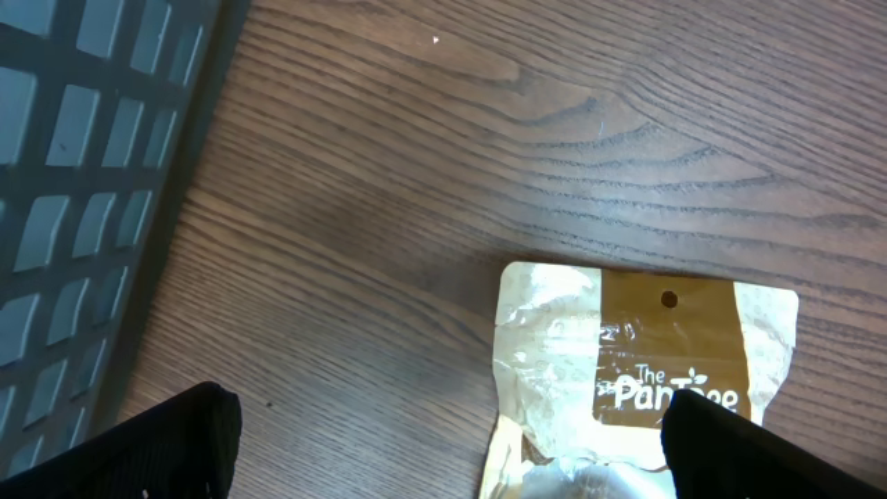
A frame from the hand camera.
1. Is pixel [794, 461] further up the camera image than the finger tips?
no
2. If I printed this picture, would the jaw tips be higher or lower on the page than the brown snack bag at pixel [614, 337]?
lower
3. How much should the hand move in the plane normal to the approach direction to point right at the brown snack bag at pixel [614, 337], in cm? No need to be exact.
7 right, then 4 down
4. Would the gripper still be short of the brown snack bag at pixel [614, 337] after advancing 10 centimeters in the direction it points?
no
